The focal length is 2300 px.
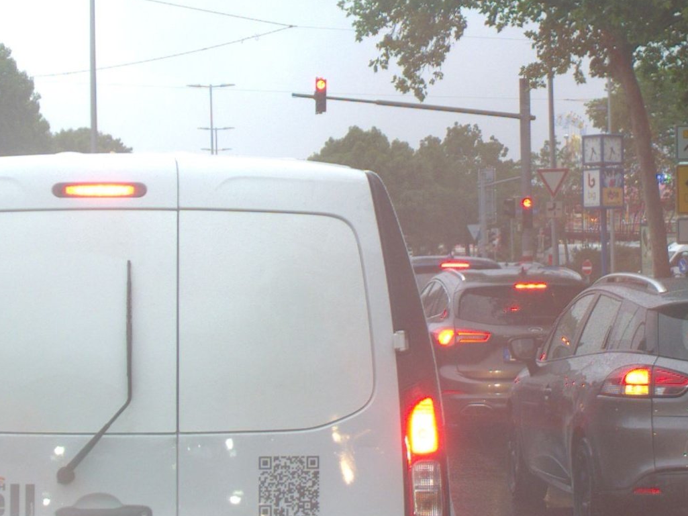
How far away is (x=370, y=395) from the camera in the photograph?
222 inches

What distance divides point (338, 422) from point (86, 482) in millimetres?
634

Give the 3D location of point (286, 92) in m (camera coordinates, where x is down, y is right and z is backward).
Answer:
(-0.40, -0.14, -5.64)

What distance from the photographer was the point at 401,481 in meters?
5.64

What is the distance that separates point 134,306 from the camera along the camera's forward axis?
563 cm

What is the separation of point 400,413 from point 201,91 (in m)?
0.92

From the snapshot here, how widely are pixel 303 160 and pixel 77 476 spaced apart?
3.11 feet

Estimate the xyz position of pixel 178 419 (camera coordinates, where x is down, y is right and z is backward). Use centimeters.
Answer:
(39, -40, -555)

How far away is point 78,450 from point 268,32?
1.11 metres

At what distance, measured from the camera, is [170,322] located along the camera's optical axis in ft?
18.4

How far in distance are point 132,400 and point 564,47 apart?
48.6 metres

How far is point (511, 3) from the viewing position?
152ft

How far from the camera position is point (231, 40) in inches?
221

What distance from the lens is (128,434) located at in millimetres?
5492

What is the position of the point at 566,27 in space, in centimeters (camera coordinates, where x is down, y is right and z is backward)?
(-516, 502, -5214)

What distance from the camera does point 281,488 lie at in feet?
18.4

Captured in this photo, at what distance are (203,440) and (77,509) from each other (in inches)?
13.7

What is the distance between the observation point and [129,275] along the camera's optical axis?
5604 millimetres
